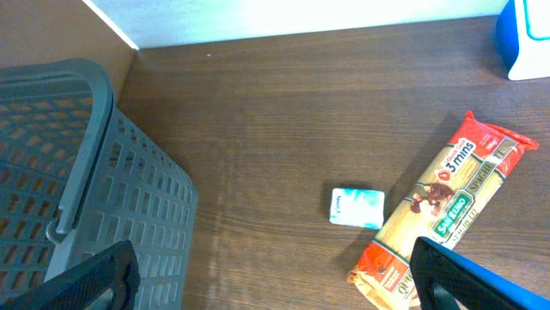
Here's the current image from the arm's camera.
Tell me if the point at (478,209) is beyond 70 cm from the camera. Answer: no
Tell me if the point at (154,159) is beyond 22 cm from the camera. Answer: yes
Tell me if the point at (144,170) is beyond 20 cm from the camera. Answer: yes
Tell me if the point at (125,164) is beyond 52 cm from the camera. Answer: no
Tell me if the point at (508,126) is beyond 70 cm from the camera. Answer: no
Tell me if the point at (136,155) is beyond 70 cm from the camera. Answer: no
